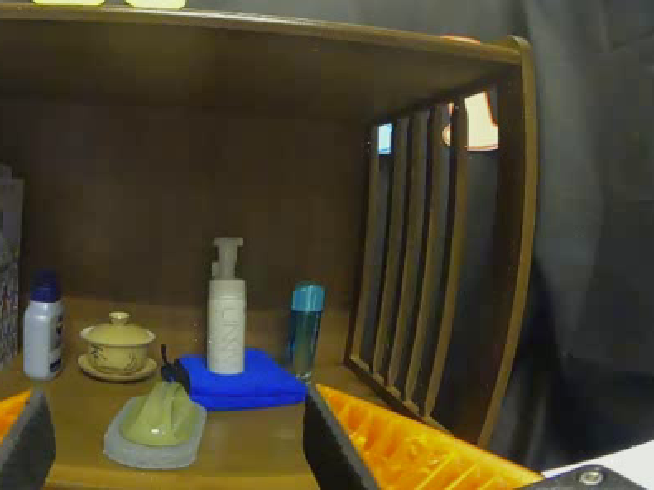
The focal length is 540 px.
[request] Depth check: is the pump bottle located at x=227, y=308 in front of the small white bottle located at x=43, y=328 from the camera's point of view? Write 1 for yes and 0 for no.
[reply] 0
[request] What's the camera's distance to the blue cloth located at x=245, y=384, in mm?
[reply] about 544 millimeters
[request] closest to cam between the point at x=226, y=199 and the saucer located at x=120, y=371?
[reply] the saucer located at x=120, y=371
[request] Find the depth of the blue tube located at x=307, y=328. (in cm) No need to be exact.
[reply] about 61 centimeters
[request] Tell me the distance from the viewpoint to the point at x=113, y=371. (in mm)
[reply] about 533 millimeters
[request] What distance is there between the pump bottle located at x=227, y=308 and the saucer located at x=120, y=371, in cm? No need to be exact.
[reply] about 14 centimeters
